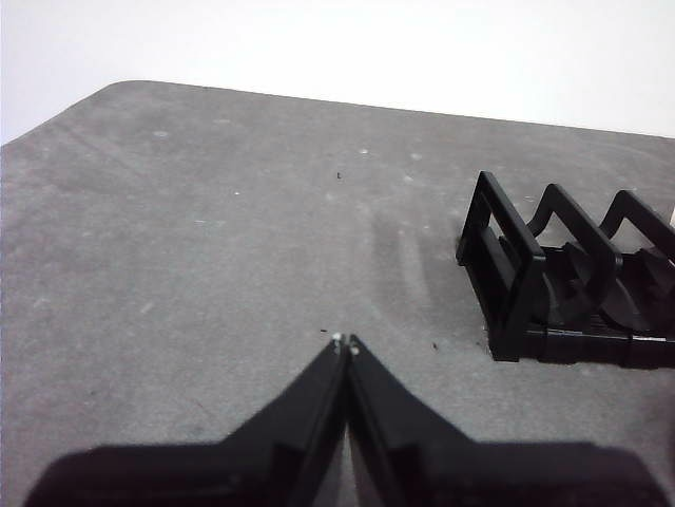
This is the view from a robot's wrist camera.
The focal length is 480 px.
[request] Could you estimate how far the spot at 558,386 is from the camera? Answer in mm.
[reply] From the viewpoint of this photo, the spot at 558,386 is 293 millimeters away.
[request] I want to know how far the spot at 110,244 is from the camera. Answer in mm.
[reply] The camera is separated from the spot at 110,244 by 363 millimeters.
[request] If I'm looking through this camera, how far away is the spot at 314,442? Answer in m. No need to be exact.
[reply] From the lens, the spot at 314,442 is about 0.08 meters away.
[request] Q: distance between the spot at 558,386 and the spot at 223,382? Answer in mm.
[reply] The direct distance between the spot at 558,386 and the spot at 223,382 works out to 200 millimeters.
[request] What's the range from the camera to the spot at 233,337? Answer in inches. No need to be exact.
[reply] Measured from the camera, the spot at 233,337 is 12 inches away.
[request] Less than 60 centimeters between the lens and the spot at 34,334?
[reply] Yep.
